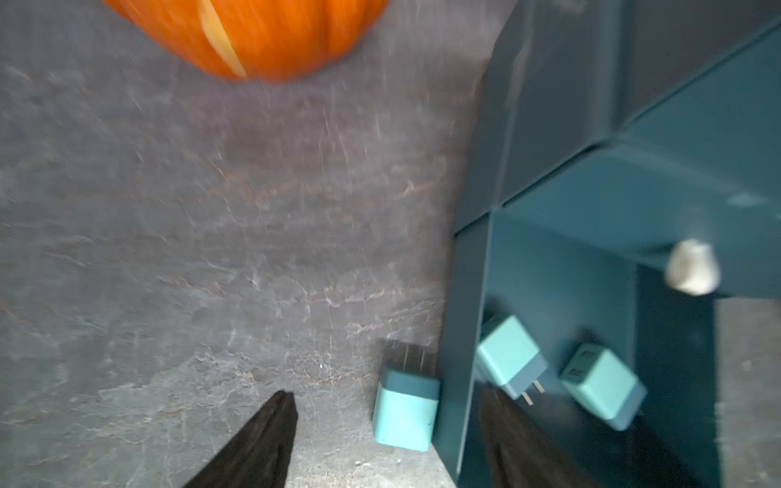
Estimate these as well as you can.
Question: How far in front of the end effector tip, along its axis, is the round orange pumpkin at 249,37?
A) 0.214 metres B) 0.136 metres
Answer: B

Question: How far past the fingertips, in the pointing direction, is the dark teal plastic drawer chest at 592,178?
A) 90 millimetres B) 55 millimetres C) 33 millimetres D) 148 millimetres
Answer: B

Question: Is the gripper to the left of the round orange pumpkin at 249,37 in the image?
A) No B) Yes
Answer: A

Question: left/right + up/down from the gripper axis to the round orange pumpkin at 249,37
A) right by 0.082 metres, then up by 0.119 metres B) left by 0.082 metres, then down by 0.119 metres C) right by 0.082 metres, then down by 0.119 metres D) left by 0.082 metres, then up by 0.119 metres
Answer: D

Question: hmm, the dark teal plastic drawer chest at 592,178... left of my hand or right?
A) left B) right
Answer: B

